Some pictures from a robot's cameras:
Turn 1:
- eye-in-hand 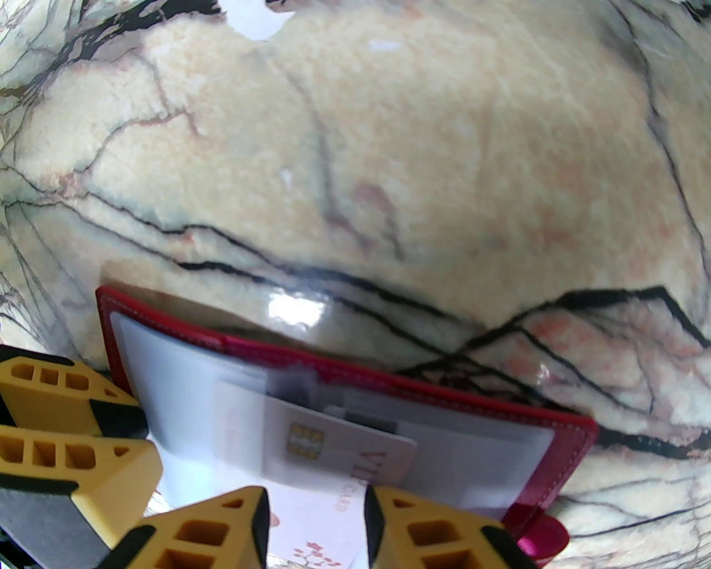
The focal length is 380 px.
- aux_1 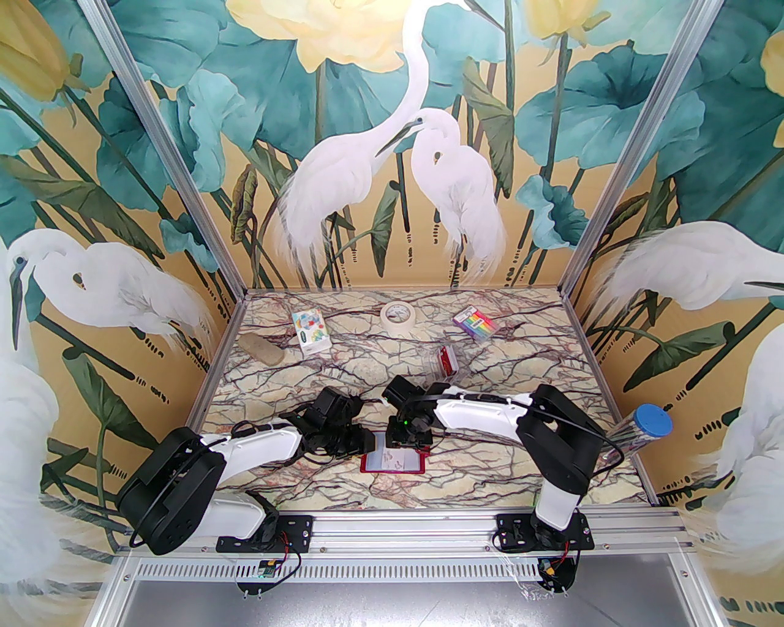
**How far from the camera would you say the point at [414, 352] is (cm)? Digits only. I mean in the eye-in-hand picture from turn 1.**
8.2

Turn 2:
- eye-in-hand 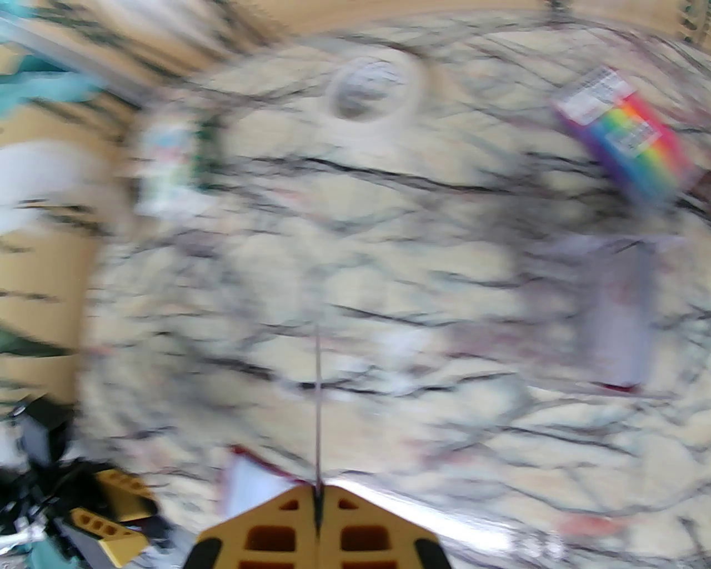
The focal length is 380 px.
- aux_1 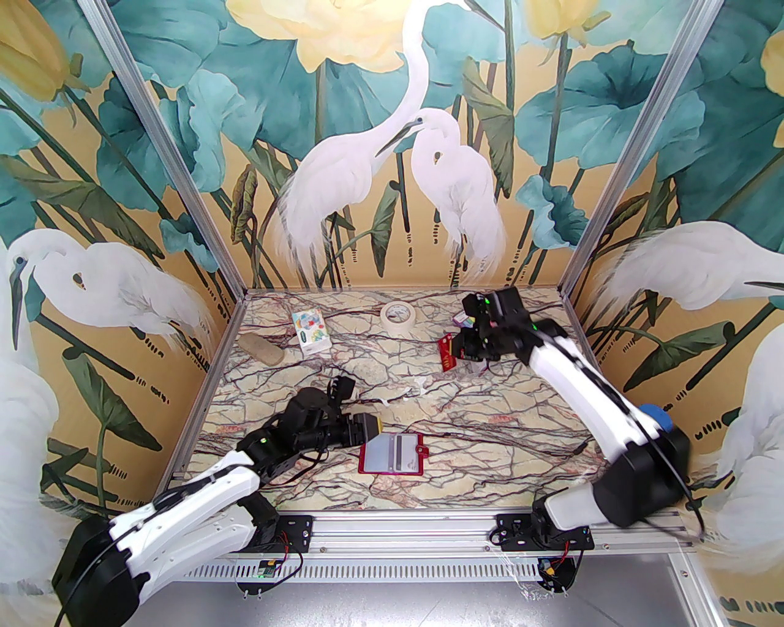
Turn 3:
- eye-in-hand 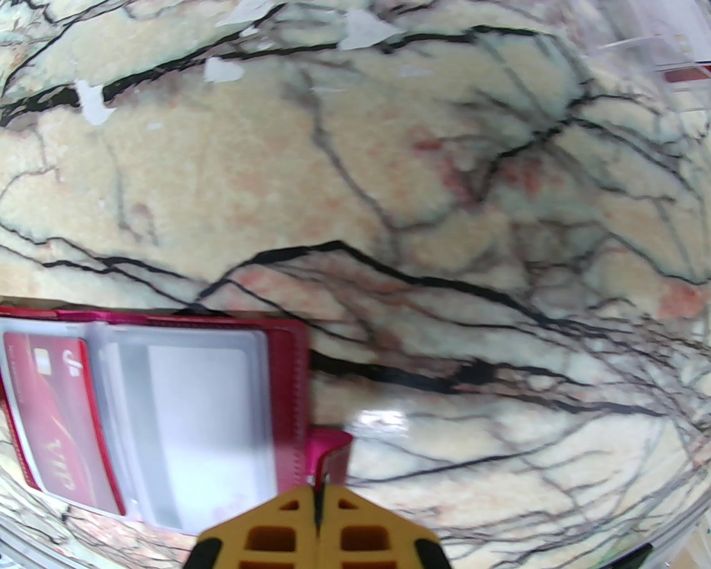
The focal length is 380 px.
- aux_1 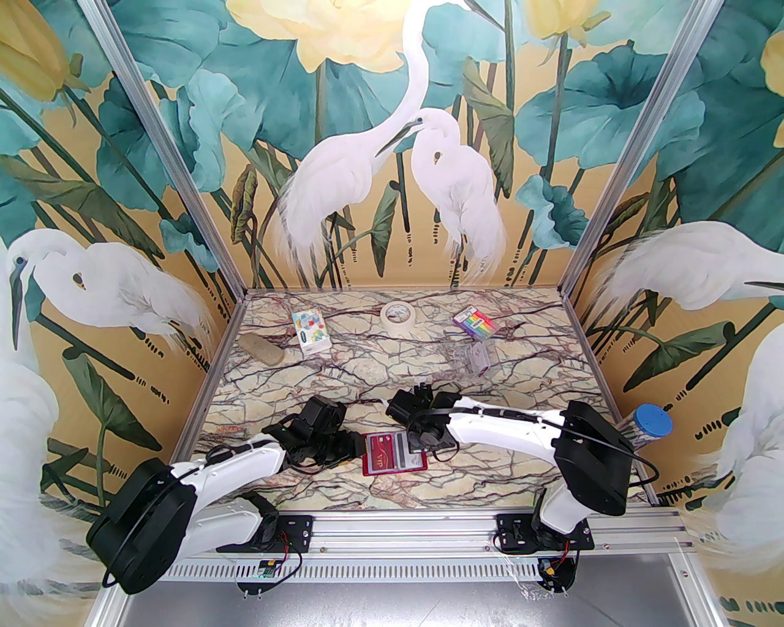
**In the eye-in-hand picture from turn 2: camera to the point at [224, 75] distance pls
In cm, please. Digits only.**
51.7

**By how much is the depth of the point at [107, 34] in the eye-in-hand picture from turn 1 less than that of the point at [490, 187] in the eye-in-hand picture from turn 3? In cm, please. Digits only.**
4.1

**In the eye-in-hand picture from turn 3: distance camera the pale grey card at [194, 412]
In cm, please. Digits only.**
11.9

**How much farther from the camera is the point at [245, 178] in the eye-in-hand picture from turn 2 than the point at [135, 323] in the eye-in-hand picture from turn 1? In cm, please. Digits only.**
33.5

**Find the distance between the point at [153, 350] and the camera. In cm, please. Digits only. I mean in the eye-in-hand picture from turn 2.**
48.4

